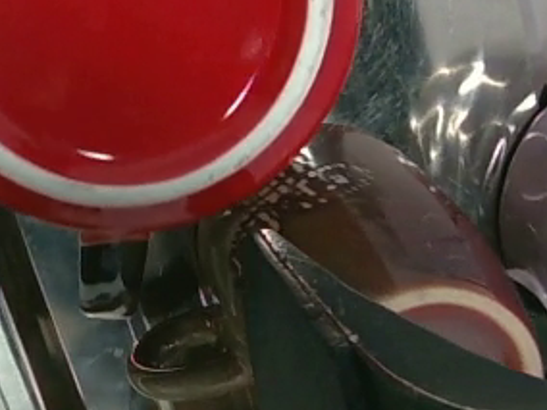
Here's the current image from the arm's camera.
Operator: Roughly how much farther back than pixel (291, 133) is pixel (507, 156) (mm)?
Robot: 104
Operator: Is it more than 90 millimetres from the camera to pixel (164, 178)? (Y/N)
Robot: Y
Operator: Find the distance between pixel (411, 220) and the camera. [mm]
Robot: 156
Operator: Estimate how far from the lens pixel (133, 347) is. [mm]
Robot: 222
Operator: Measure the straight-line distance from pixel (332, 249) to pixel (507, 156). [mm]
Robot: 98
Operator: Next, the distance between pixel (411, 220) and pixel (133, 347). [mm]
Robot: 102
Operator: What's the depth of pixel (155, 153) in this frame (mm)?
Robot: 124
Operator: Pixel (332, 249) is how far from the camera (mm)?
Robot: 153
